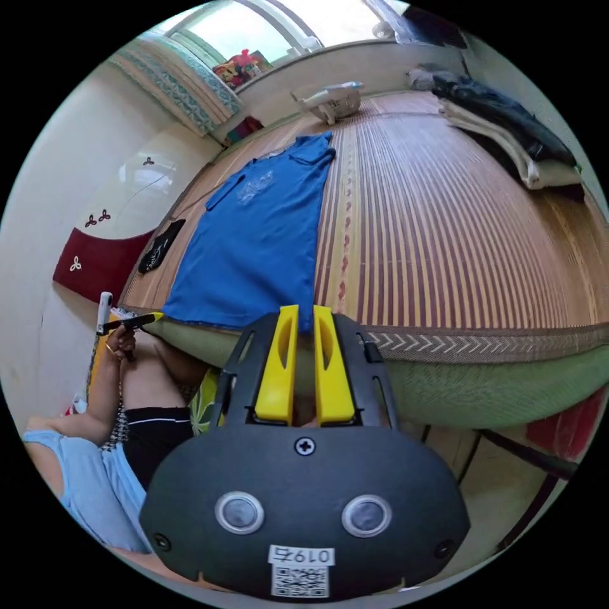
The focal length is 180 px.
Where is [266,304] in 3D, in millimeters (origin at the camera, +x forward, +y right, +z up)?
(342, -72, 7)

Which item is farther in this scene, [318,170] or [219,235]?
[219,235]

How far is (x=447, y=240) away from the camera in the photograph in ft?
0.69

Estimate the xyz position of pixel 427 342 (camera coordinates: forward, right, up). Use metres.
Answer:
(0.188, 0.154, -0.042)

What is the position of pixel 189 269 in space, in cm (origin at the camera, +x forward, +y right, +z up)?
(58.2, -42.5, 14.4)

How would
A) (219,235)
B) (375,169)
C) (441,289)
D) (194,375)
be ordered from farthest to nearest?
(194,375), (219,235), (375,169), (441,289)

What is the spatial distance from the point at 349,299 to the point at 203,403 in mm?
616

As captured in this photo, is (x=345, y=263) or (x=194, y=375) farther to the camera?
(x=194, y=375)

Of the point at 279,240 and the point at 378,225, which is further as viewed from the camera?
the point at 279,240

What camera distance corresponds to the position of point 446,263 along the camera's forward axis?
0.20m

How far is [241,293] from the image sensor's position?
1.293 ft

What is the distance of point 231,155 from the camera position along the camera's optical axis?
1.27 metres

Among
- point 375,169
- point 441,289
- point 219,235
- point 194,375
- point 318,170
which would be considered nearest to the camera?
point 441,289

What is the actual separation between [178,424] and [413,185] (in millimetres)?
1002

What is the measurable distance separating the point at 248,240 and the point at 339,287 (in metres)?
0.32

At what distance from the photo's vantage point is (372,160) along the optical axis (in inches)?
13.79

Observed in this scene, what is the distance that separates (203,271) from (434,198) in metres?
0.64

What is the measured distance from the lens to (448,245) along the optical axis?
0.677 ft

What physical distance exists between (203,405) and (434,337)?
698 mm

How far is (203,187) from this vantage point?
114.1cm

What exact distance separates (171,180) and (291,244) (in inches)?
74.21

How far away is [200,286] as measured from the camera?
19.87 inches

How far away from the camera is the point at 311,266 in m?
0.32
